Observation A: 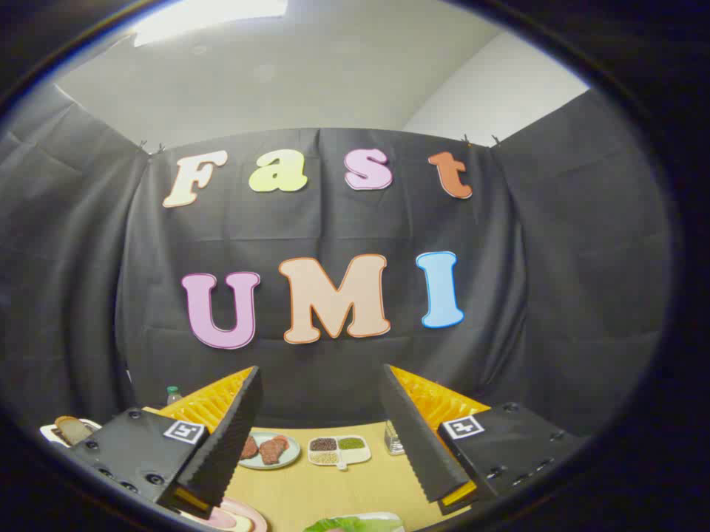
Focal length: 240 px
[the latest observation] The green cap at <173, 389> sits 15.9 inches from the camera.
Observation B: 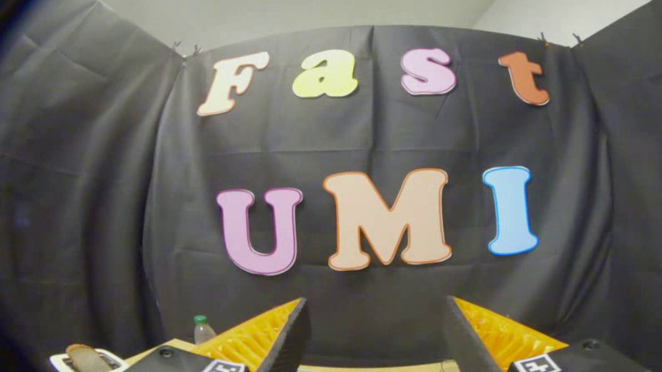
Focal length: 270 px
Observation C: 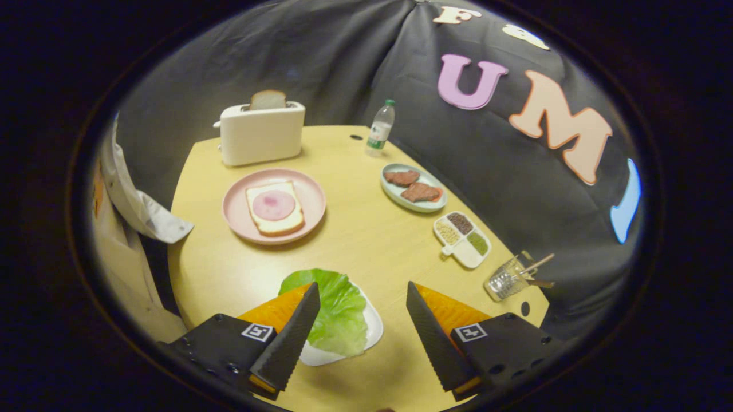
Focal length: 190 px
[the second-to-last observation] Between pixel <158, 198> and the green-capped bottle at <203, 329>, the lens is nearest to the green-capped bottle at <203, 329>.
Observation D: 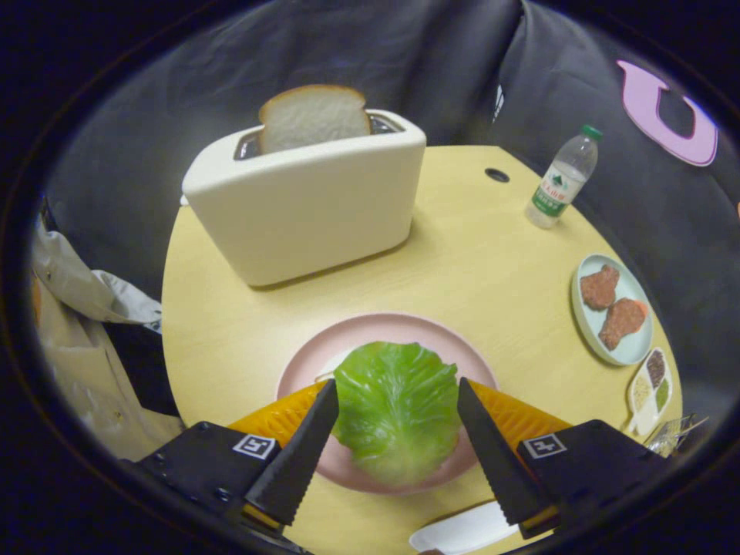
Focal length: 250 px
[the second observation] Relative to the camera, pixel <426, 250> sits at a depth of 25.6 inches.
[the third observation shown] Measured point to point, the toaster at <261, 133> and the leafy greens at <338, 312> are 17.6 inches apart.
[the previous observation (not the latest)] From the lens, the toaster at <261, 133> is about 13.7 inches away.
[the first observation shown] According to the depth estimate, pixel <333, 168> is 31.7 inches from the camera.
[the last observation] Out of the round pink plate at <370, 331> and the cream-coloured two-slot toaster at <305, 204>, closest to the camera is the cream-coloured two-slot toaster.
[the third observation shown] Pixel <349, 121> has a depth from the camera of 34.8 inches.
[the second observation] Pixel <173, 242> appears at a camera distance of 31.6 inches.
